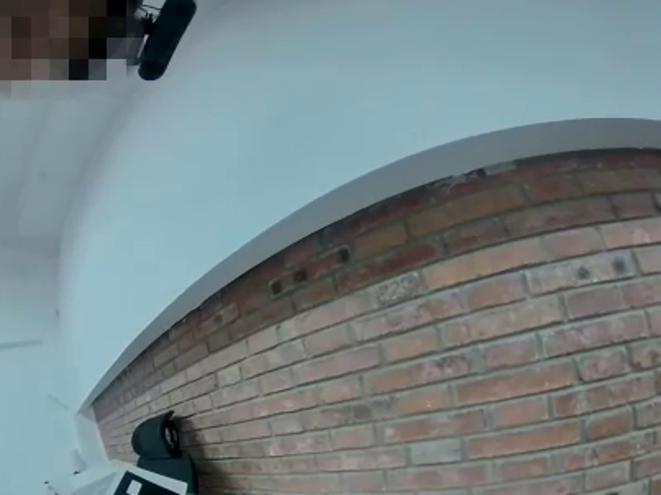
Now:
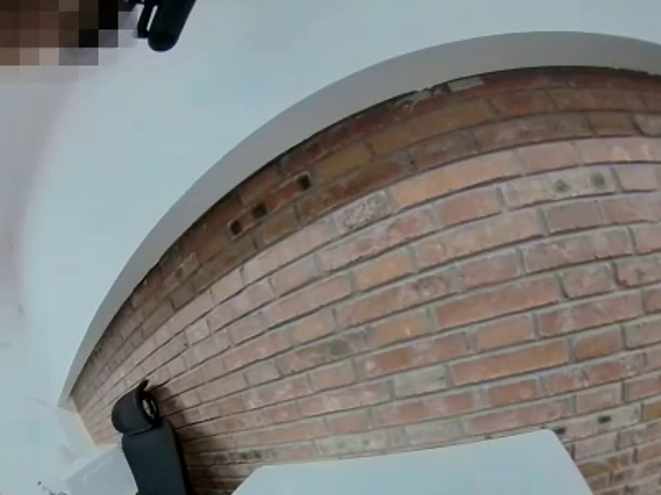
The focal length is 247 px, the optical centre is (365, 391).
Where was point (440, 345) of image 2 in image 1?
[458, 420]
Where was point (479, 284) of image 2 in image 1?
[499, 366]
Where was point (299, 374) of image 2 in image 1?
[321, 431]
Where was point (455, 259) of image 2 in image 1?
[478, 341]
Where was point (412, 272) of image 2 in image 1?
[437, 351]
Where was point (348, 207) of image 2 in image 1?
[383, 284]
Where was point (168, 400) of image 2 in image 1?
[189, 433]
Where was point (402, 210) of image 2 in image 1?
[432, 292]
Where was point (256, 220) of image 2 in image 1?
[296, 284]
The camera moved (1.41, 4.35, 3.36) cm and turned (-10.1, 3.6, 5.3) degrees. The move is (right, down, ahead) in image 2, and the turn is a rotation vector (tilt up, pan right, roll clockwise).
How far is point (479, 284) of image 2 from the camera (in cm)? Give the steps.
Match in image 1: (499, 366)
Lens distortion: too large to triangulate
Depth by eye ≈ 39.0 cm
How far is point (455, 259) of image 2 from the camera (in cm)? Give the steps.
Match in image 1: (478, 341)
Lens distortion: too large to triangulate
Depth by eye ≈ 38.7 cm
